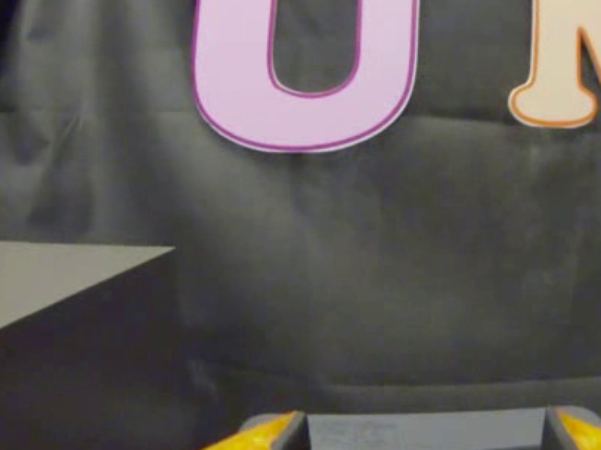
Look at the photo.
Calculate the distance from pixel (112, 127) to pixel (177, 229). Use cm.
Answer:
About 16.8 cm
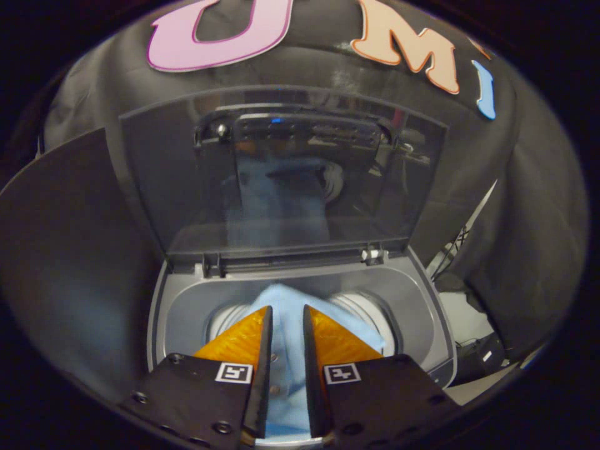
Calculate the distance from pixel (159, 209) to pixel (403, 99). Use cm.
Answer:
About 43.6 cm
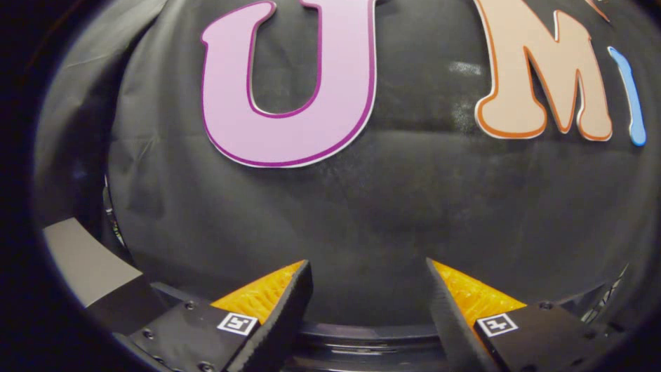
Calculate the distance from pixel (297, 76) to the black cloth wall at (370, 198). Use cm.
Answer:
About 20.0 cm
